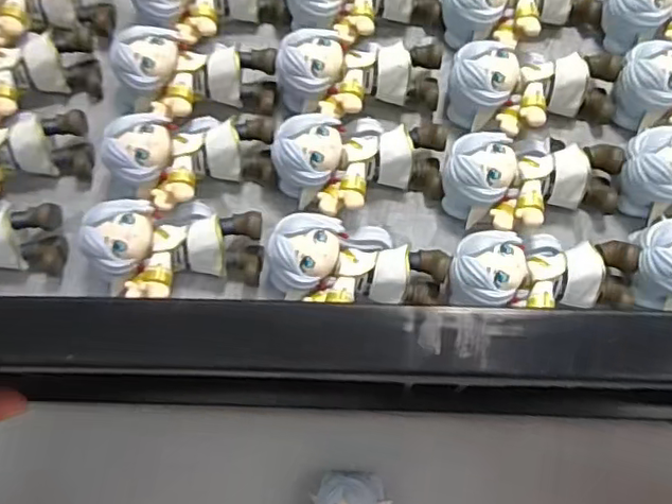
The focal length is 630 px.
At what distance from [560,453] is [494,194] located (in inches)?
6.04

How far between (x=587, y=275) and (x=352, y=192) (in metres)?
0.09

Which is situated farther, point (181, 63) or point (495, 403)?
point (181, 63)

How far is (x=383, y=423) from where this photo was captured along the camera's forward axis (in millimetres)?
304

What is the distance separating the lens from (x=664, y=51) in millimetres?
228

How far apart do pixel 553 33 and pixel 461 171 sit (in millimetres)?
90

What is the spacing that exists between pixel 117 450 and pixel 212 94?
0.18 m

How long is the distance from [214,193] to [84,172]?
0.05 meters

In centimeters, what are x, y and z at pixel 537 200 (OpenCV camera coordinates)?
(7.1, -1.8, 21.6)

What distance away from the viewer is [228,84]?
0.816ft

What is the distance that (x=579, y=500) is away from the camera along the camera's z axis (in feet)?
0.96

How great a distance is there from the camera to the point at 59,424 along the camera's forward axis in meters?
0.32

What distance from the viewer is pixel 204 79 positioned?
25.1 cm

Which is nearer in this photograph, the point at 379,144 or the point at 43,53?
the point at 379,144

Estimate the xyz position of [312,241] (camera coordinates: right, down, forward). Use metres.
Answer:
(-0.007, -0.003, 0.214)

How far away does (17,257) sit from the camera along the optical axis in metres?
0.24

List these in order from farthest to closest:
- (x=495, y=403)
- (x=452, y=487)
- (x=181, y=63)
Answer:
(x=452, y=487) > (x=181, y=63) > (x=495, y=403)

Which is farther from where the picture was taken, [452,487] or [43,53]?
[452,487]

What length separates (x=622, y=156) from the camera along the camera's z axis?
0.22m

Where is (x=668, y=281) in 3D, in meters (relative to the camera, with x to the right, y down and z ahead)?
(0.112, 0.010, 0.203)

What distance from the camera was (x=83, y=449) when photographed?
1.041ft

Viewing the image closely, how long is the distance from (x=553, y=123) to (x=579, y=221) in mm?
42

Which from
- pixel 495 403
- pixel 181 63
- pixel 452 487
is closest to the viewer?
pixel 495 403
